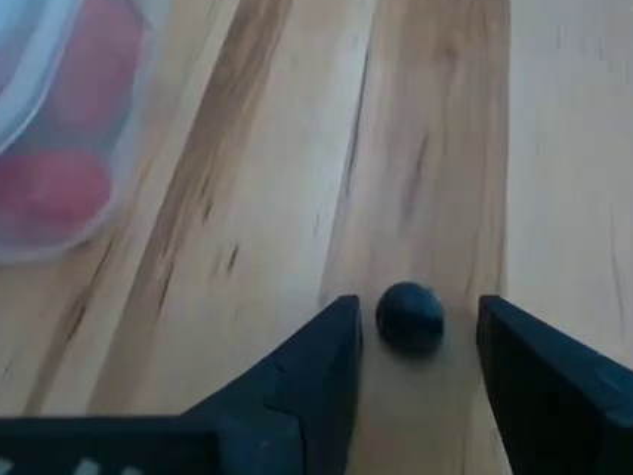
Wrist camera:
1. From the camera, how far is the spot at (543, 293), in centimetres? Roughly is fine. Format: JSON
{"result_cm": 12}
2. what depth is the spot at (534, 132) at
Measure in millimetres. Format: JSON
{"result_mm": 139}
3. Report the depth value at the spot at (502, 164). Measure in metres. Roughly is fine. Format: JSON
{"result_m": 0.13}
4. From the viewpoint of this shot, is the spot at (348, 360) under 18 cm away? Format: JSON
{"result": true}
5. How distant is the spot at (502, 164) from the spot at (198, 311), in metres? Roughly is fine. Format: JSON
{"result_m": 0.09}
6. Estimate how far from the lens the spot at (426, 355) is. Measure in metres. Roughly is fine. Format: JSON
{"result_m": 0.11}
